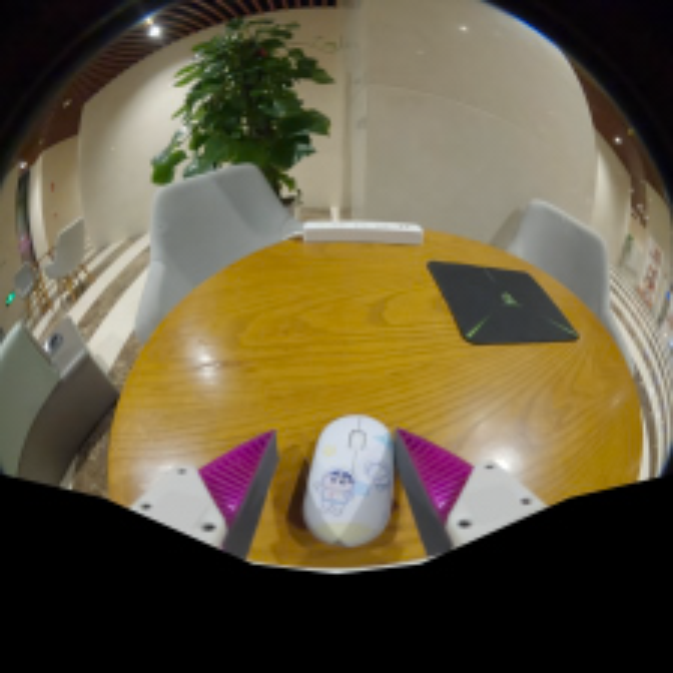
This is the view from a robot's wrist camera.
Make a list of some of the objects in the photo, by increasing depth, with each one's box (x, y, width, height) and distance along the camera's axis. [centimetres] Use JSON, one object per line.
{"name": "black mouse pad", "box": [427, 261, 153, 85], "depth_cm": 34.2}
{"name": "white power strip", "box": [303, 222, 121, 21], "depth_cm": 47.8}
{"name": "gray chair", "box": [135, 165, 165, 178], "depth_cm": 84.6}

